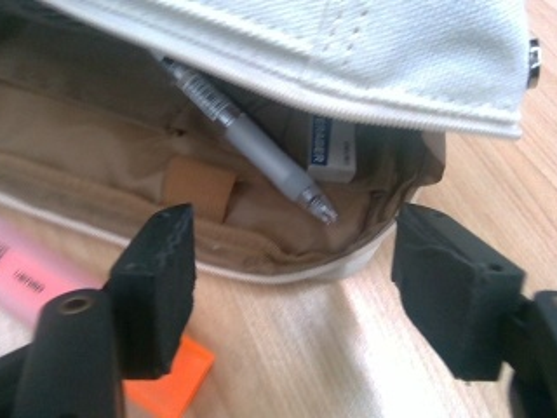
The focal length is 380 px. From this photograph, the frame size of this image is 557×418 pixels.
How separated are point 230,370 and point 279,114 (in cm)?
10.3

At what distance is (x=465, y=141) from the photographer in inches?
6.76

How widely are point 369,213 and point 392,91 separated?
70 mm

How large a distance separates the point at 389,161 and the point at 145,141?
10.0 cm

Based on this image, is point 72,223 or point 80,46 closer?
point 72,223

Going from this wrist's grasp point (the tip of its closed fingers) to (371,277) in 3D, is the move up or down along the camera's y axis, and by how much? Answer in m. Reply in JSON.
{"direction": "down", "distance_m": 0.020}

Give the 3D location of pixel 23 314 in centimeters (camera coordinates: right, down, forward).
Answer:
(-8.5, 3.5, 12.2)

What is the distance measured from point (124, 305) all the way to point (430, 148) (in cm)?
11.4

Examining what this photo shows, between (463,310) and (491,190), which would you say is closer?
(463,310)

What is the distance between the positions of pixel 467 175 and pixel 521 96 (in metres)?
0.086

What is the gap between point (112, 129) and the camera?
15.8 cm

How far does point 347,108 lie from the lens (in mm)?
84

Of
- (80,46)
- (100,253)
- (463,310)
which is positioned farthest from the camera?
(80,46)

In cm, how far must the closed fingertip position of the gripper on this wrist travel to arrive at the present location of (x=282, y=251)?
2.8

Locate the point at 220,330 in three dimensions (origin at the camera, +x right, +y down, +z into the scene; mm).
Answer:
(-21, 44, 137)

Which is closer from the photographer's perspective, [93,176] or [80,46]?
[93,176]

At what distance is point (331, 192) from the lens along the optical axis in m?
0.150

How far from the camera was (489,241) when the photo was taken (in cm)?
15.5

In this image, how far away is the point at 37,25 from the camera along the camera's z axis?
0.175 meters

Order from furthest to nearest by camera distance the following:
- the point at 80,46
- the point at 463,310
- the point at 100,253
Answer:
the point at 80,46 > the point at 100,253 > the point at 463,310

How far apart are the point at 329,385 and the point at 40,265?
0.108 m

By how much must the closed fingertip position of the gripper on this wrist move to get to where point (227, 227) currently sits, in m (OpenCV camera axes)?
(-0.023, 0.000, 0.028)

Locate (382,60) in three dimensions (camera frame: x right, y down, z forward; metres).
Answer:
(0.022, -0.032, 0.081)

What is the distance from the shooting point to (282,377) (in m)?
0.132

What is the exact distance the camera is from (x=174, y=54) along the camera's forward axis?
0.094 meters

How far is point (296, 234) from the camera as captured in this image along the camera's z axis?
0.469ft

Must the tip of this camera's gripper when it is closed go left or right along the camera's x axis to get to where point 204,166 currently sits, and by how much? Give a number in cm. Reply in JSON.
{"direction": "left", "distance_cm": 3.2}
